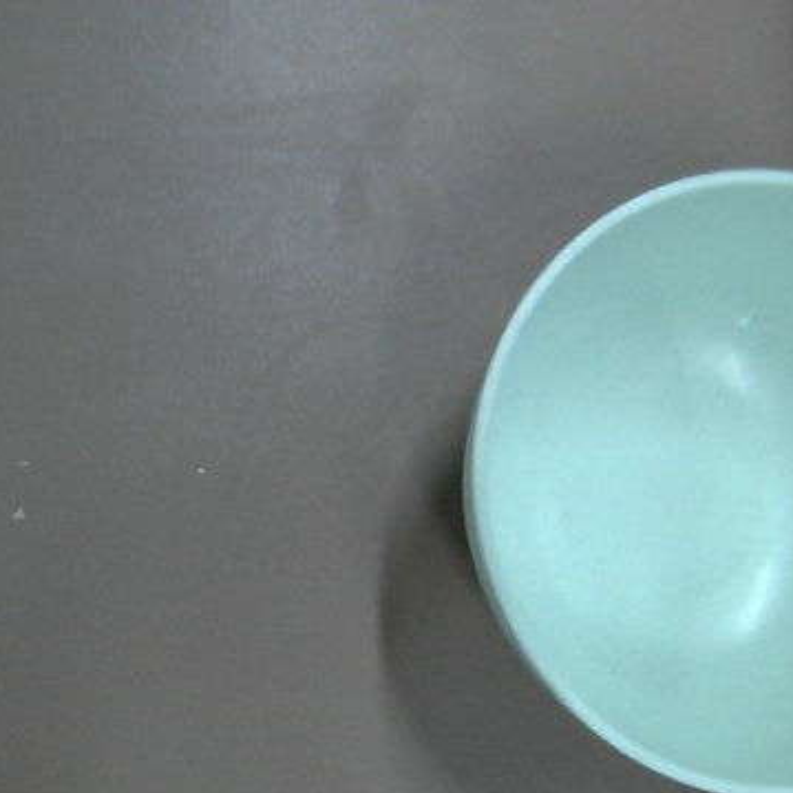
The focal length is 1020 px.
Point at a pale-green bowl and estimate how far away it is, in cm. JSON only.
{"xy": [721, 473], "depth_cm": 27.4}
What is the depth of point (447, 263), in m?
0.273
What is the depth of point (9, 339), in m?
0.259
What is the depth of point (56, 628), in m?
0.255
